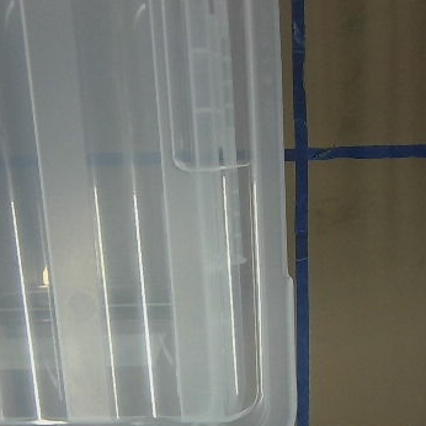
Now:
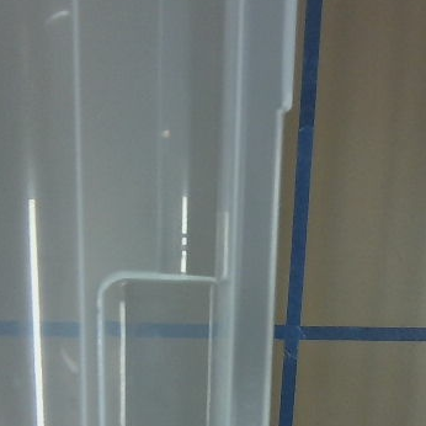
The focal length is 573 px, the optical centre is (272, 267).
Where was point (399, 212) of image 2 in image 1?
out of view
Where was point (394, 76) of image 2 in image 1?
out of view
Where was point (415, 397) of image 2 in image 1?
out of view
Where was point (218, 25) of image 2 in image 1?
out of view
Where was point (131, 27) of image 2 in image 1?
out of view
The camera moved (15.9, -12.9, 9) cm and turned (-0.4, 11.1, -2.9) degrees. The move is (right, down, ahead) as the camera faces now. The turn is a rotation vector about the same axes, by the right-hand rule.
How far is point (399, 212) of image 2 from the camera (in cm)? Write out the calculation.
Match in image 1: out of view, so can't triangulate
Depth: about 38.5 cm
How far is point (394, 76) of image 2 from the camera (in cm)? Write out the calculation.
Match in image 1: out of view, so can't triangulate
Depth: about 36.6 cm
